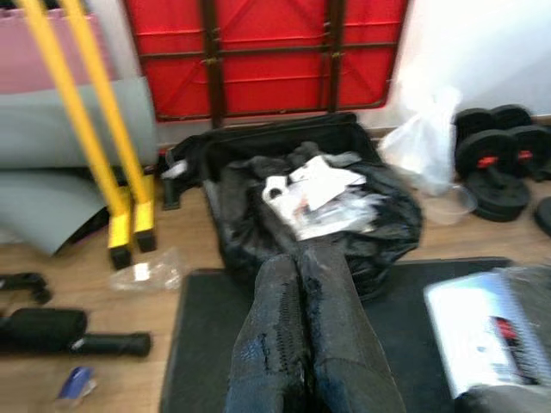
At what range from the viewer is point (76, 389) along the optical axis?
2.434 feet

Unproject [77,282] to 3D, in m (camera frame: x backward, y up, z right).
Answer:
(-0.968, -0.217, -0.566)

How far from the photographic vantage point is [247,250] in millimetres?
761

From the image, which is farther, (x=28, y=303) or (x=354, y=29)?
(x=354, y=29)

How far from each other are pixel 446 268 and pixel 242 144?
67.2 cm

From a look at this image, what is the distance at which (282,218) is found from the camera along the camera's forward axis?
34.34 inches

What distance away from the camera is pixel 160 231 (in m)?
1.114

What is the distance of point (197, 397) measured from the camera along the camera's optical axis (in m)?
0.739

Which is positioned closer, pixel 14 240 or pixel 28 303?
pixel 28 303

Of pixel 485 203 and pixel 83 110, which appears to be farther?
pixel 485 203

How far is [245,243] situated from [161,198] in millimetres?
579

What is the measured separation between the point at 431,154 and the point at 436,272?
43.1 centimetres

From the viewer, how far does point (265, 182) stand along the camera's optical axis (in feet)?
3.223

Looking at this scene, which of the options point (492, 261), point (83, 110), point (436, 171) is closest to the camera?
point (83, 110)

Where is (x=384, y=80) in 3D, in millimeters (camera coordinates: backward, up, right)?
(-1232, 442, 372)

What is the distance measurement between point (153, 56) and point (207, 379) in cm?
92.6

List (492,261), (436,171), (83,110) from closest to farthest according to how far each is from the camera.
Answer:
(83,110) → (492,261) → (436,171)

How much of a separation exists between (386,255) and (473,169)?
613mm

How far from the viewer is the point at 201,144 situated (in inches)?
37.55

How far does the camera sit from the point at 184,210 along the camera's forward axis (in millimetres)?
1187

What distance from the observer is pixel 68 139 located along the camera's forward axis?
92.9cm

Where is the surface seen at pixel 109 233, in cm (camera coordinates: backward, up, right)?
(-103.9, -8.5, -50.8)

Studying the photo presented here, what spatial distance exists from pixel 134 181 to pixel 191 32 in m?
0.483
